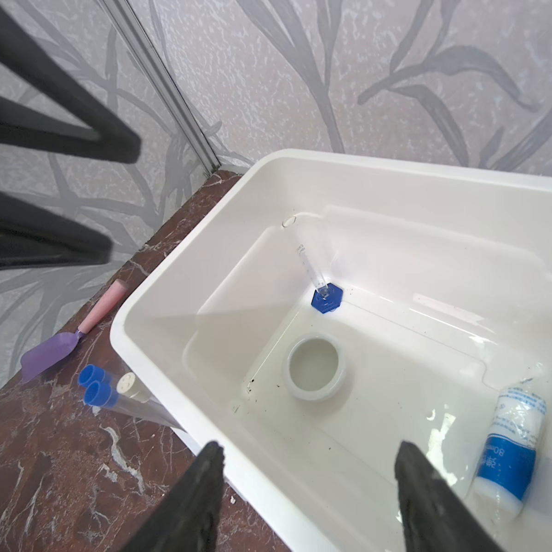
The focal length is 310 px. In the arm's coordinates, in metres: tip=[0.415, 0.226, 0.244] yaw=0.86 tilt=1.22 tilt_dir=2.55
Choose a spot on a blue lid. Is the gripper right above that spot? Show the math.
Blue lid: pixel (100, 395)
Going straight down, the gripper lands at: (392, 529)
Offset right in the image ≈ -0.179 m
Offset up in the image ≈ 0.069 m
Image right, in the arm's axes = (cos(yaw), sin(yaw)) = (cos(0.86), sin(0.86)) = (0.652, 0.758)
Image up, in the arm's axes = (-sin(yaw), cos(yaw)) = (-0.758, 0.652)
Move = offset right · image right + offset up · image up = -0.179 · (0.652, 0.758) + 0.069 · (-0.758, 0.652) = (-0.169, -0.091) m
Target = tip + move = (0.415, 0.226) + (-0.169, -0.091) = (0.246, 0.135) m
Length of the move = √((-0.169)² + (-0.091)²) = 0.192 m
Lined up (within 0.02 m)? 0.192 ≥ 0.02, so no
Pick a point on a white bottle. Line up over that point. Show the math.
White bottle: pixel (505, 468)
Going straight down, the gripper lands at: (392, 529)
Offset right in the image ≈ 0.094 m
Offset up in the image ≈ 0.028 m
Image right, in the arm's axes = (cos(yaw), sin(yaw)) = (cos(0.86), sin(0.86)) = (0.652, 0.758)
Image up, in the arm's axes = (-sin(yaw), cos(yaw)) = (-0.758, 0.652)
Move = offset right · image right + offset up · image up = 0.094 · (0.652, 0.758) + 0.028 · (-0.758, 0.652) = (0.040, 0.090) m
Target = tip + move = (0.415, 0.226) + (0.040, 0.090) = (0.455, 0.316) m
Length of the move = √(0.040² + 0.090²) = 0.098 m
Lined up to begin with (within 0.02 m)? 0.098 ≥ 0.02, so no
